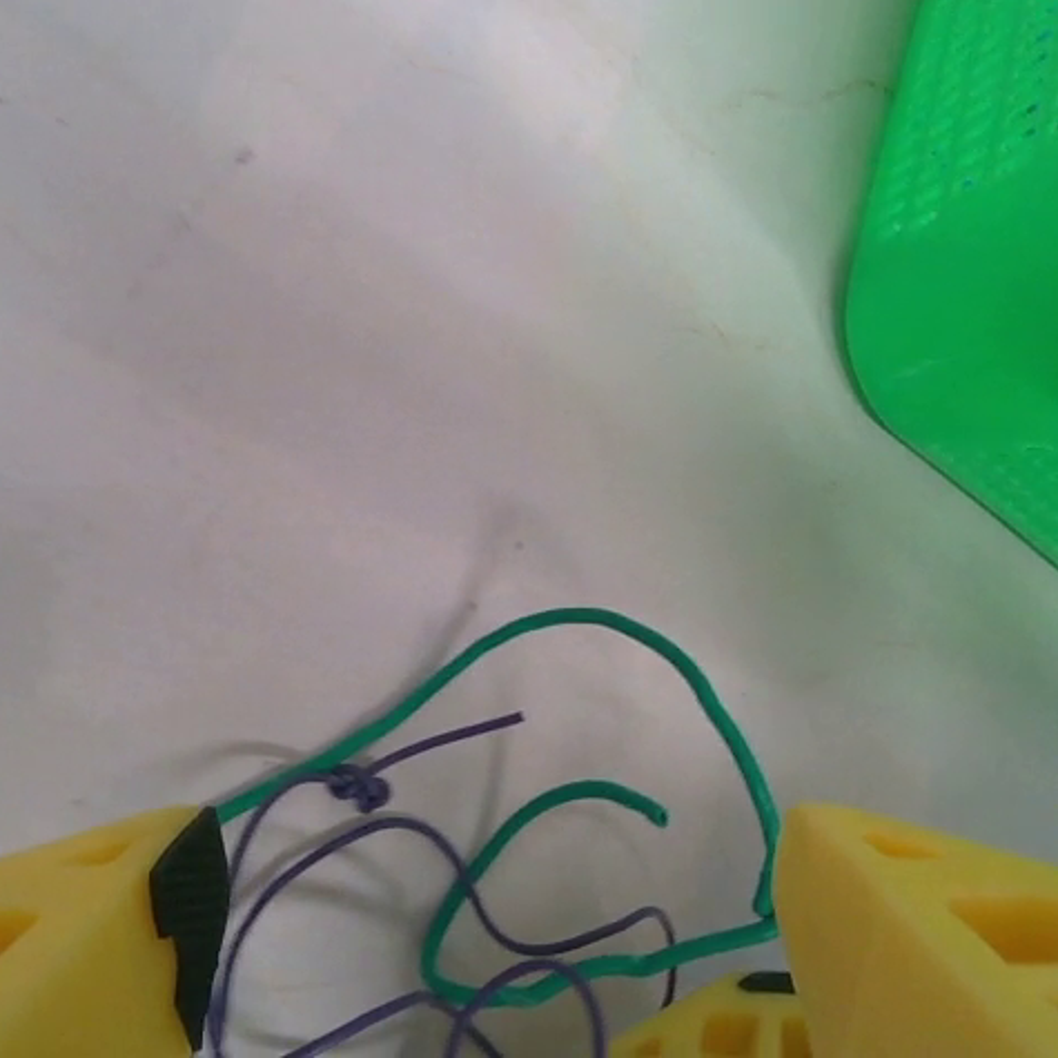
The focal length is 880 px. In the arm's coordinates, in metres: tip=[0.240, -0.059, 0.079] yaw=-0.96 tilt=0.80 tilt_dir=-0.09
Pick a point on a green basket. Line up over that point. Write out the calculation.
Green basket: pixel (1021, 306)
Spot straight below the gripper: (287, 773)
Offset right in the picture ≈ 0.135 m
Offset up in the picture ≈ 0.090 m
Picture right, in the arm's axes = (cos(yaw), sin(yaw)) = (cos(-0.96), sin(-0.96)) = (0.574, -0.819)
Picture up, in the arm's axes = (-sin(yaw), cos(yaw)) = (0.819, 0.574)
Move = offset right × picture right + offset up × picture up = 0.135 × (0.574, -0.819) + 0.090 × (0.819, 0.574) = (0.151, -0.059) m
New position = tip + move = (0.240, -0.059) + (0.151, -0.059) = (0.391, -0.118) m
Length of the move = √(0.151² + (-0.059)²) = 0.162 m
Already lined up (within 0.02 m)? 0.162 ≥ 0.02, so no
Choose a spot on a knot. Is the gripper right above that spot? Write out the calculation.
Knot: pixel (357, 785)
Spot straight below the gripper: (287, 773)
Offset right in the picture ≈ 0.012 m
Offset up in the picture ≈ -0.002 m
Picture right, in the arm's axes = (cos(yaw), sin(yaw)) = (cos(-0.96), sin(-0.96)) = (0.574, -0.819)
Picture up, in the arm's axes = (-sin(yaw), cos(yaw)) = (0.819, 0.574)
Move = offset right × picture right + offset up × picture up = 0.012 × (0.574, -0.819) + (-0.002) × (0.819, 0.574) = (0.005, -0.011) m
New position = tip + move = (0.240, -0.059) + (0.005, -0.011) = (0.245, -0.070) m
Length of the move = √(0.005² + (-0.011)²) = 0.012 m
Lined up (within 0.02 m)? 0.012 < 0.02, so yes
